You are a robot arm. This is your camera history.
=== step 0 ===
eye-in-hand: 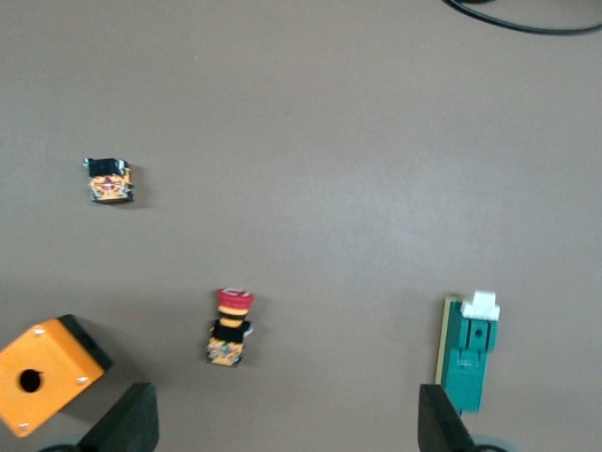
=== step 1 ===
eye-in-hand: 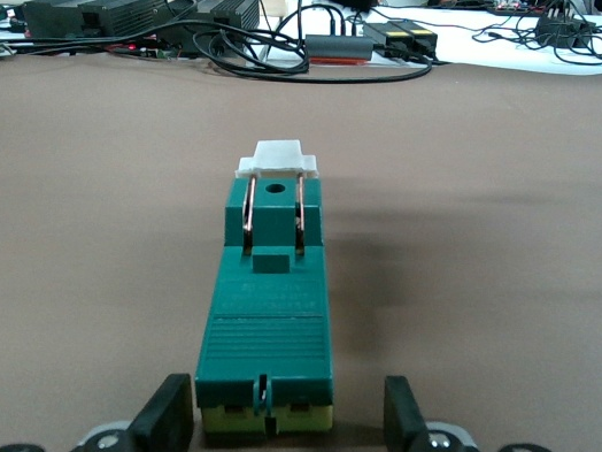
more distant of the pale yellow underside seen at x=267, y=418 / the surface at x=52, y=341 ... the surface at x=52, y=341
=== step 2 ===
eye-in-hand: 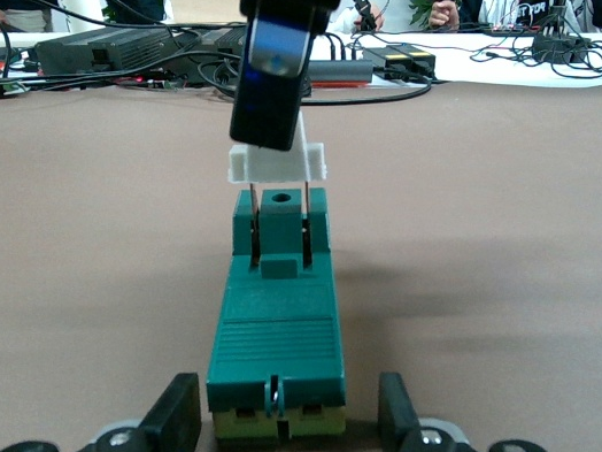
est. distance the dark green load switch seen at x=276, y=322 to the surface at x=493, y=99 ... 19 inches
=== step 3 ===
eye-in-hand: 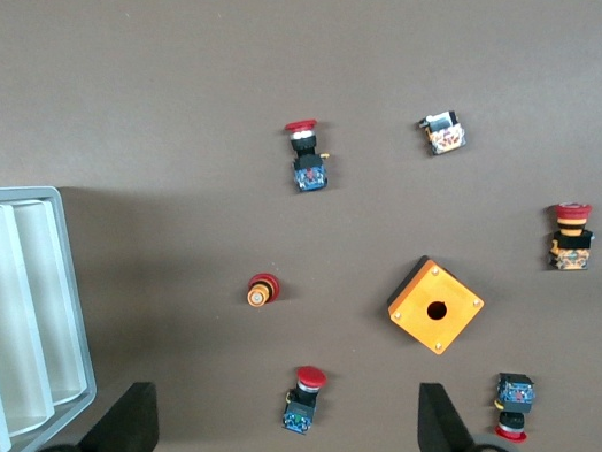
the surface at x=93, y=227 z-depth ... 23 inches
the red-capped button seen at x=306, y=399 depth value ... 22 inches
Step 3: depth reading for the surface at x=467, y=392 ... 21 inches
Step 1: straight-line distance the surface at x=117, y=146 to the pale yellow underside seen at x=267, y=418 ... 11 inches
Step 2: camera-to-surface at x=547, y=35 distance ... 32 inches
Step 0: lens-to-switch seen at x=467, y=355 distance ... 18 inches
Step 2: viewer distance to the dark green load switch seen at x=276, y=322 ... 6 inches
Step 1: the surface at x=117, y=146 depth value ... 14 inches
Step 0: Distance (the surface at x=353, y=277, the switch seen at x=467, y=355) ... 6 inches
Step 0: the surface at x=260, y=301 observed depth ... 19 inches
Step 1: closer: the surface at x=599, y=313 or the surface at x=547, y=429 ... the surface at x=547, y=429
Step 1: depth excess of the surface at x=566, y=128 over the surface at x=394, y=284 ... 8 inches
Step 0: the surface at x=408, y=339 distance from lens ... 19 inches
